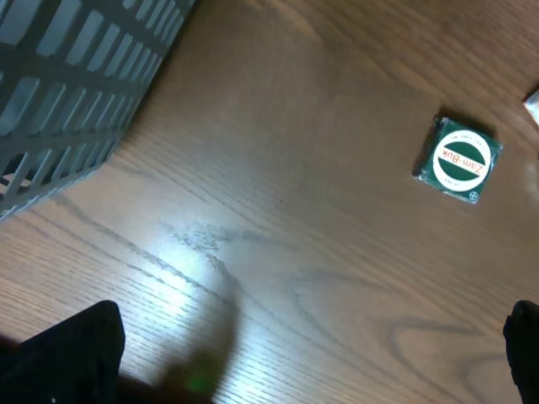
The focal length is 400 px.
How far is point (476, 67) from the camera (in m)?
0.379
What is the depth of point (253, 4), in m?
0.355
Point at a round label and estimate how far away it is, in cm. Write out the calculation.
Position in the image: (461, 154)
Edge pixels: (462, 129), (462, 191)
Size in pixels = 191 - 129 = 62 px
True size ~ 5.6 cm
Depth = focal length * true size / size in pixels = 400 * 5.6 / 62 = 36.1 cm
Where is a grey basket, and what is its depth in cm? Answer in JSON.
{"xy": [73, 33], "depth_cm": 17.3}
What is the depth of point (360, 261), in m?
0.394
